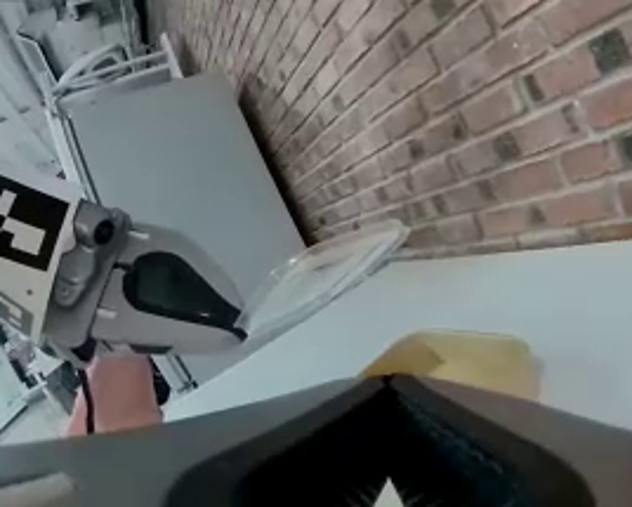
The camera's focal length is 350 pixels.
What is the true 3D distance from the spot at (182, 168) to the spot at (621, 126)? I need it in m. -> 1.047 meters
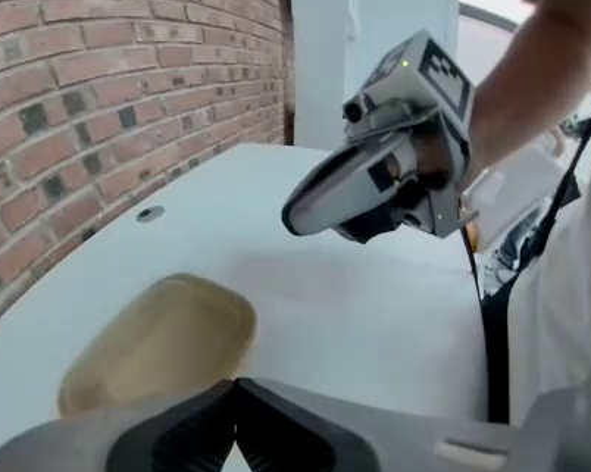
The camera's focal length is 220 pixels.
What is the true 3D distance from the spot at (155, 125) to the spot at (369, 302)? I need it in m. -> 0.537 meters
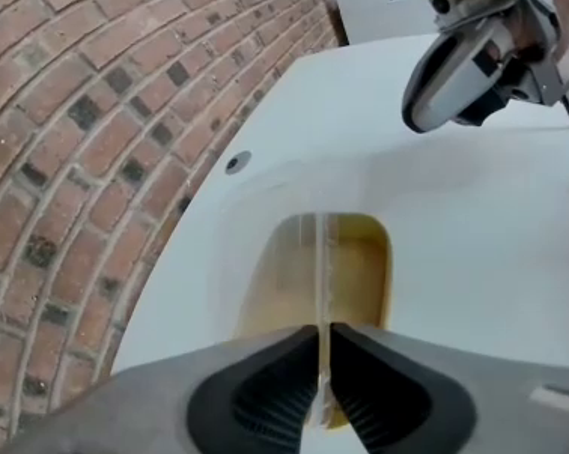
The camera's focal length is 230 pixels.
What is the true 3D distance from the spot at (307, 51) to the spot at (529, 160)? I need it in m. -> 0.837 meters
